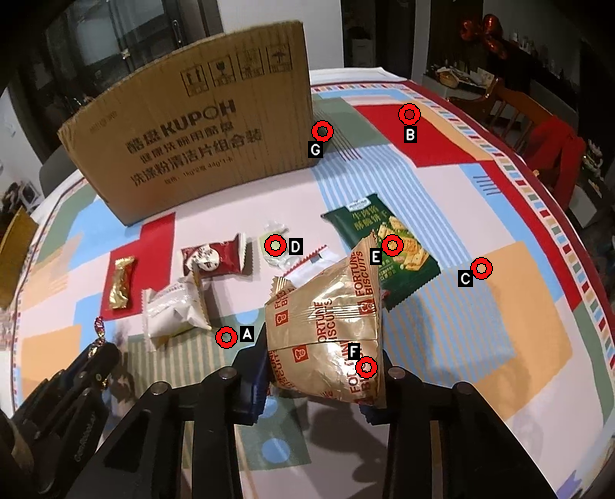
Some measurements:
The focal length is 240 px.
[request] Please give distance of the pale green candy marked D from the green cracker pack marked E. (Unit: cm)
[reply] Approximately 8.4 cm.
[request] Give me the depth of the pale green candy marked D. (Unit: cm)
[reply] Approximately 16.9 cm.
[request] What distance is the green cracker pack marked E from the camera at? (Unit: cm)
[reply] Approximately 16.0 cm.
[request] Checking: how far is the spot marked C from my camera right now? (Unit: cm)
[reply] Approximately 15.5 cm.
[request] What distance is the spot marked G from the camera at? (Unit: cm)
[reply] Approximately 26.8 cm.
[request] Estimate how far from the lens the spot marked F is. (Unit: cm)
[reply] Approximately 6.9 cm.
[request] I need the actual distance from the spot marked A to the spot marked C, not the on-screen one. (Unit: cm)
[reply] Approximately 19.9 cm.
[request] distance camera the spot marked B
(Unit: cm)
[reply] Approximately 29.2 cm.
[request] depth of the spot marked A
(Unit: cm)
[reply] Approximately 14.6 cm.
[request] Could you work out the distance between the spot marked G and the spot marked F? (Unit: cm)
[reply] Approximately 28.4 cm.
